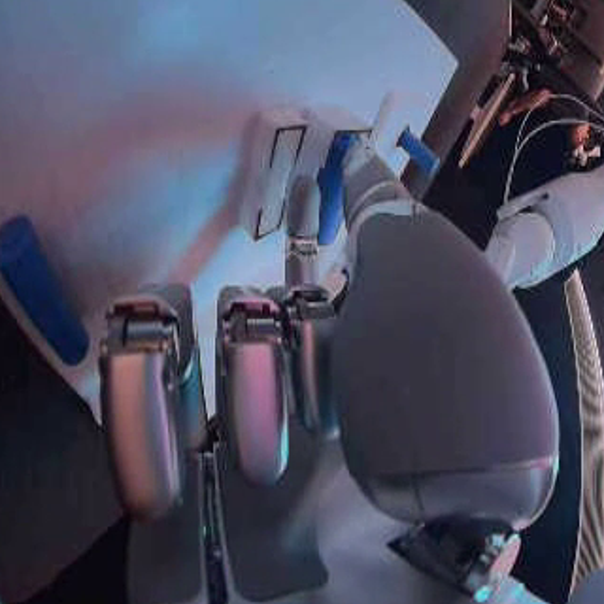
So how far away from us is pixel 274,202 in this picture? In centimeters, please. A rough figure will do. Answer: 13 cm
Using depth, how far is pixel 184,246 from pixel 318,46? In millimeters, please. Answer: 97 mm
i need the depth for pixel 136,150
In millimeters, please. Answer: 70 mm
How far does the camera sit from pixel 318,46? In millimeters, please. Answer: 88 mm
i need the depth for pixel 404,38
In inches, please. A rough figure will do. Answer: 5 in
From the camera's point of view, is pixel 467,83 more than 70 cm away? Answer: no
